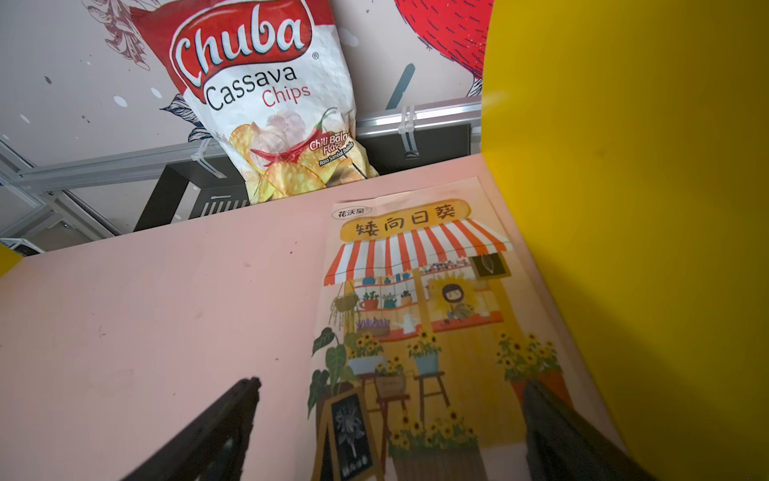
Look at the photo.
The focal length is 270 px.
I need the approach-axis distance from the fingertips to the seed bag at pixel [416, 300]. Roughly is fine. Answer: 0.05 metres ahead.
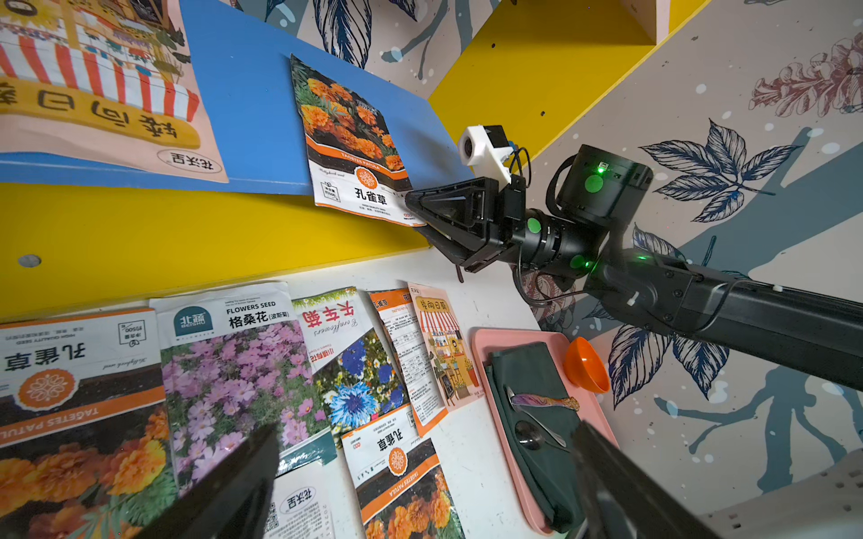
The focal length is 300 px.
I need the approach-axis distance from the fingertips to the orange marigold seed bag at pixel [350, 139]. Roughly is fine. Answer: 0.25 metres ahead.
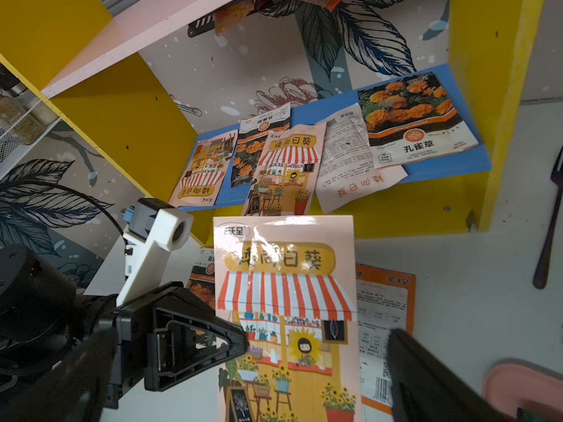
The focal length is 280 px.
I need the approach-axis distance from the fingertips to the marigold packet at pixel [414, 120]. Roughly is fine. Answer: 0.32 metres ahead.
